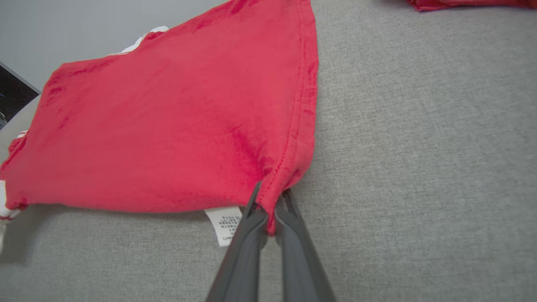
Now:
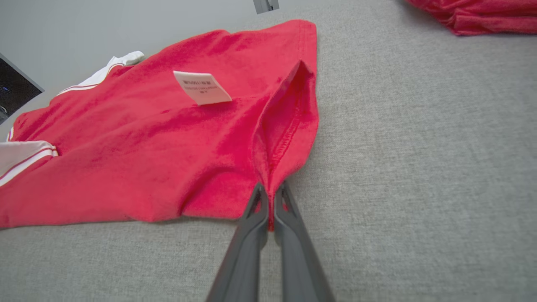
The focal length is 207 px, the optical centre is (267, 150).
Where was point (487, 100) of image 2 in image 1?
[439, 63]
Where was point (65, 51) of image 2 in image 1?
[58, 52]
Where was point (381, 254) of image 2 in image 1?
[346, 189]
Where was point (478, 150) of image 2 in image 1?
[427, 104]
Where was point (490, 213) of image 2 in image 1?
[433, 151]
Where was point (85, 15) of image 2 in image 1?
[76, 15]
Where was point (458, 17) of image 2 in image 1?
out of view
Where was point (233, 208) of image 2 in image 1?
[226, 165]
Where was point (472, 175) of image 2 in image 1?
[421, 123]
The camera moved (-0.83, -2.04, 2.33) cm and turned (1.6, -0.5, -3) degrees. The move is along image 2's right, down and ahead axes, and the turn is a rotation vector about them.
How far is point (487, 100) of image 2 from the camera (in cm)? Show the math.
Same point in image 1: (439, 63)
Lens distortion: too large to triangulate
Depth: about 12.2 cm
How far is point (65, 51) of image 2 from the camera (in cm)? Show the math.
Same point in image 1: (58, 52)
Lens distortion: too large to triangulate
Depth: about 67.5 cm
